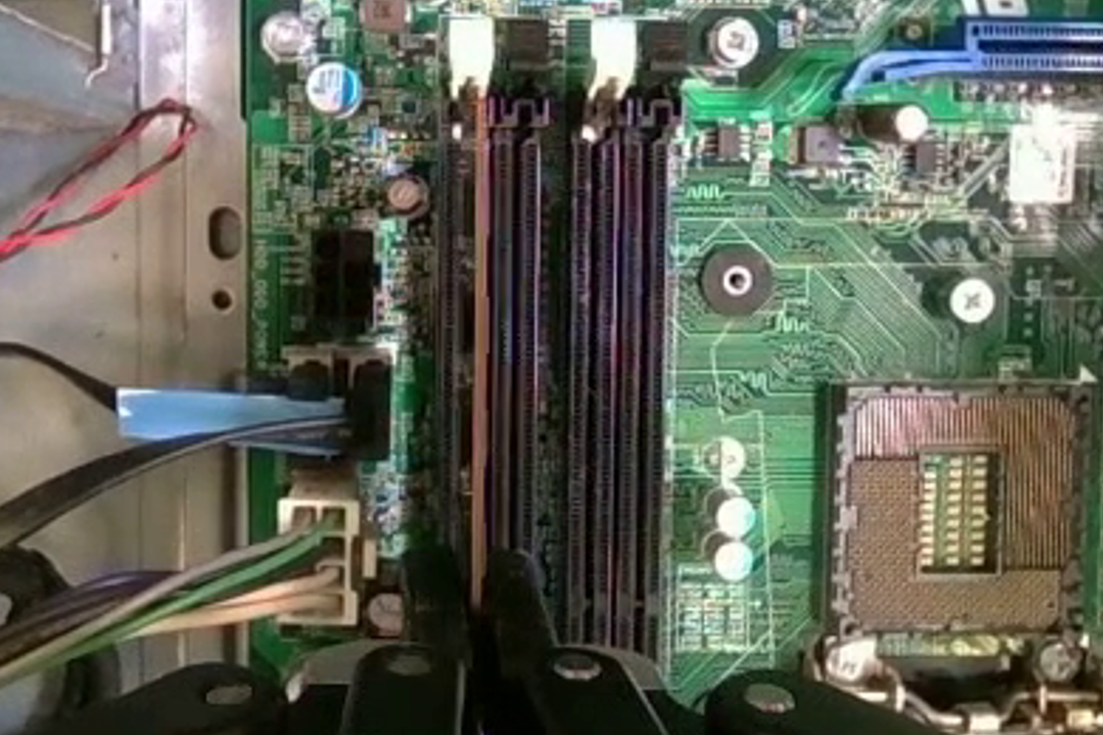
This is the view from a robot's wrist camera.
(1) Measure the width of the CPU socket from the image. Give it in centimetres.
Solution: 4.2 cm
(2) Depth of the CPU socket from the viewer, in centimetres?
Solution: Close to 18.5 cm.
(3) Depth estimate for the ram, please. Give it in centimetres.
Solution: Estimated at 17.2 cm.
